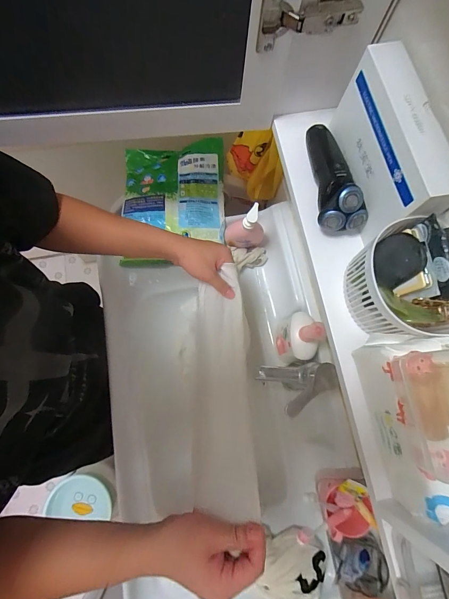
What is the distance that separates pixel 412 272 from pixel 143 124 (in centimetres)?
39.0

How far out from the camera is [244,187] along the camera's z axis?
81.1 cm

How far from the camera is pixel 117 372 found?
0.77m

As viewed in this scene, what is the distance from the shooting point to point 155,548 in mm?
346

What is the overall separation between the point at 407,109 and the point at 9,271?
0.47m

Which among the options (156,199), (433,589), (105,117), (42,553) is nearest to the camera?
(433,589)

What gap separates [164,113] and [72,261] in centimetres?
127.8

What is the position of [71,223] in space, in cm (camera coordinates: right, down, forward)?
(-23.5, -11.6, 45.1)

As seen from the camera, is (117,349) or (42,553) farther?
(117,349)

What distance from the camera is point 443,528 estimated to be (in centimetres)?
26.7

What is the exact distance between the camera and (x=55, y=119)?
0.39 meters

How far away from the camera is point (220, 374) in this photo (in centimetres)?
50.3

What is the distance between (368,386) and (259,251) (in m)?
0.46

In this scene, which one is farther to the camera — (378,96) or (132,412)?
(132,412)

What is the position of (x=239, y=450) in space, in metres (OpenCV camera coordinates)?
(0.019, 0.202, 0.419)

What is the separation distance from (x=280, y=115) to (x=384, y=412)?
40.6 centimetres

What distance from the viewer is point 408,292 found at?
32.2 cm

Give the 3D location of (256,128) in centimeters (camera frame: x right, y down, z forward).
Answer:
(4.7, -25.5, 44.7)

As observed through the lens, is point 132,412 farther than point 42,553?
Yes

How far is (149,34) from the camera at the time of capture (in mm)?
410

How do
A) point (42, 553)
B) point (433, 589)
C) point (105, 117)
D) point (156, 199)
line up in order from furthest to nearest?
point (156, 199) > point (105, 117) > point (42, 553) > point (433, 589)

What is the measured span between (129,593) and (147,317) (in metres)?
0.55

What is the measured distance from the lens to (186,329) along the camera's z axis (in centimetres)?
78.9
